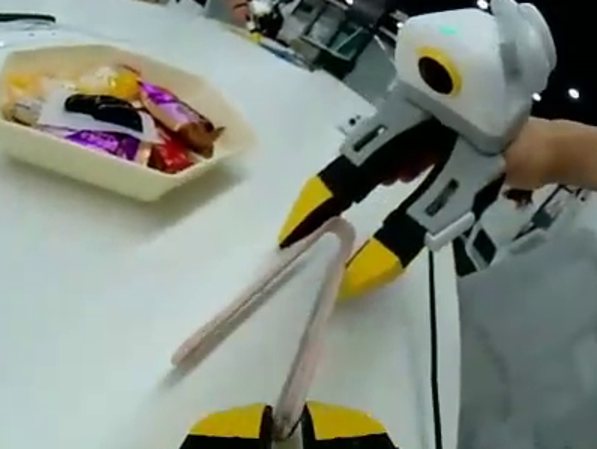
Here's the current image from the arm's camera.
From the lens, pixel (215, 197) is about 20.9 cm away.
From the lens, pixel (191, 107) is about 25.2 cm away.
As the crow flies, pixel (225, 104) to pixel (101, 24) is 37.9 cm.
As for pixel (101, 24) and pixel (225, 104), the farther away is pixel (101, 24).
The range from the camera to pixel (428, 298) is 29.4 cm.
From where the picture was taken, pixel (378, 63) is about 490.1 cm away.
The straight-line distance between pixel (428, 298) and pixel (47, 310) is 30.7 cm.
